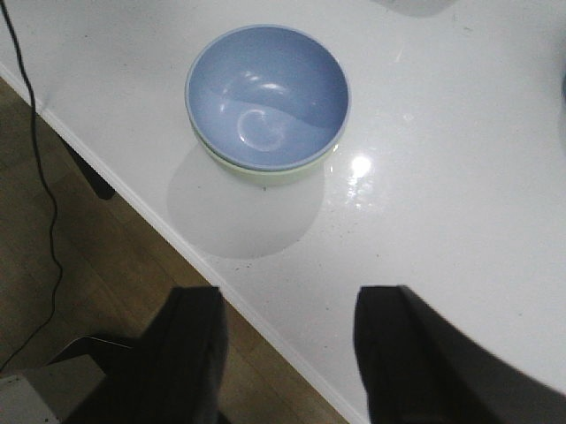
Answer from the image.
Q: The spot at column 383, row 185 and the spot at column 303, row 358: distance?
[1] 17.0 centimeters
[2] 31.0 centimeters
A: 1
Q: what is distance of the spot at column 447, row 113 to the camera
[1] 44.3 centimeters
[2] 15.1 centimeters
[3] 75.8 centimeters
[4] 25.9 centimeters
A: 1
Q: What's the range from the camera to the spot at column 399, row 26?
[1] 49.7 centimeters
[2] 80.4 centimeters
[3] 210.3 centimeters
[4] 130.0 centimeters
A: 1
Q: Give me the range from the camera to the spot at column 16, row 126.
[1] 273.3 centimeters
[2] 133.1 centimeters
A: 2
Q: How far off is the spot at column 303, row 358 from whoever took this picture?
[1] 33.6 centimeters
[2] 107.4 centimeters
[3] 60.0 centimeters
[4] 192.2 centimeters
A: 1
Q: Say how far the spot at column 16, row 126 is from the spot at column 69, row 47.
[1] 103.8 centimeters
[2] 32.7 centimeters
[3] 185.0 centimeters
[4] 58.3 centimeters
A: 1
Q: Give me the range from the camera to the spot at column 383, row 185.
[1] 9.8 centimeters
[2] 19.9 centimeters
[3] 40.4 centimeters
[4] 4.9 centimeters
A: 3
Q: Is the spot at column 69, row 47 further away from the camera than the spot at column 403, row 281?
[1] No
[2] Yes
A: 2
